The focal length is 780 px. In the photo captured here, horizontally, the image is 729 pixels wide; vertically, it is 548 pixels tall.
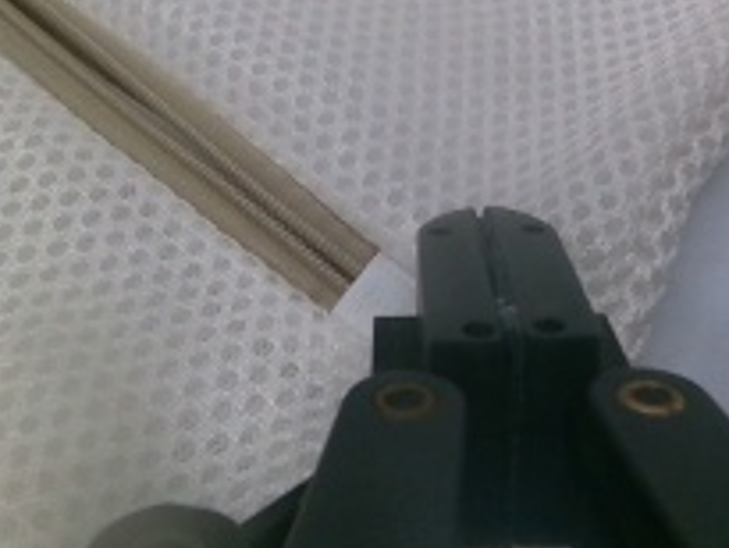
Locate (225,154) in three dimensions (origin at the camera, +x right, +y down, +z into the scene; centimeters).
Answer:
(-2.0, -1.7, 11.1)

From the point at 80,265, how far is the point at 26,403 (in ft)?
0.060

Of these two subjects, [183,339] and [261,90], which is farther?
[261,90]

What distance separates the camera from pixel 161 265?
0.100m

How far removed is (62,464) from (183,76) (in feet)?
0.206

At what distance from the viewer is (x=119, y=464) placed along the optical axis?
3.51 inches

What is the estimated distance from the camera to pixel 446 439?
2.46 inches

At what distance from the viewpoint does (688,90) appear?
0.105m

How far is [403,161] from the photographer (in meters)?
0.107

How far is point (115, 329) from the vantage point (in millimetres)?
97

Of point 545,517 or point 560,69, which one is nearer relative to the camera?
point 545,517

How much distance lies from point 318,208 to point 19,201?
0.132 ft

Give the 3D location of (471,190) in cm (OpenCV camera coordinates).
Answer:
(1.4, -1.1, 10.3)

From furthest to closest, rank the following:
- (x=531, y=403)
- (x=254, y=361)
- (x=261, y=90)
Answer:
(x=261, y=90), (x=254, y=361), (x=531, y=403)

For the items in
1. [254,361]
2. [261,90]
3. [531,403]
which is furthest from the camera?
[261,90]

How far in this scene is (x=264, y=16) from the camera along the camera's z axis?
13.4cm

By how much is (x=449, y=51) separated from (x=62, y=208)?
0.064 metres

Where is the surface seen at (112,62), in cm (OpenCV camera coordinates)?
(-4.2, -3.5, 12.9)

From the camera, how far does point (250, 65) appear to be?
0.122 meters

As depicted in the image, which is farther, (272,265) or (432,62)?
(432,62)

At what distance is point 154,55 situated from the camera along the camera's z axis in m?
0.127

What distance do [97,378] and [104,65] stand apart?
0.060 metres
